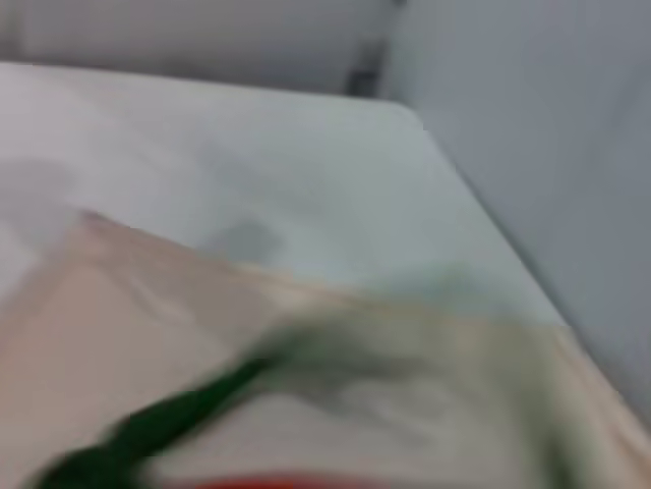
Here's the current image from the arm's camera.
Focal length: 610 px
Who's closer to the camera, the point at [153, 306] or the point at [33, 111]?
The point at [153, 306] is closer to the camera.

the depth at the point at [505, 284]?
50.5 centimeters.

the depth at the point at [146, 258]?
Its depth is about 42.6 centimeters.

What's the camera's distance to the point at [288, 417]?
Depth: 35.1 centimeters.

